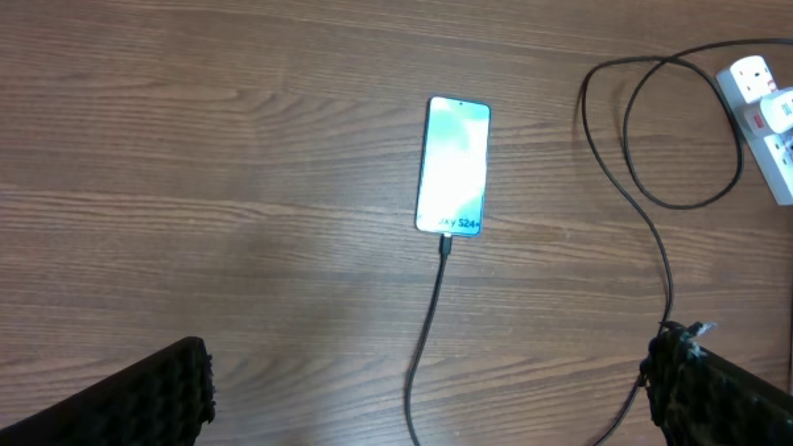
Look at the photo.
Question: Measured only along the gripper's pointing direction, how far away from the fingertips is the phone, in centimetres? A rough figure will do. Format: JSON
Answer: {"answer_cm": 39}

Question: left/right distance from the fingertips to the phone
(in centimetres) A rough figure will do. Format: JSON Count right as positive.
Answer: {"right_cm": 4}

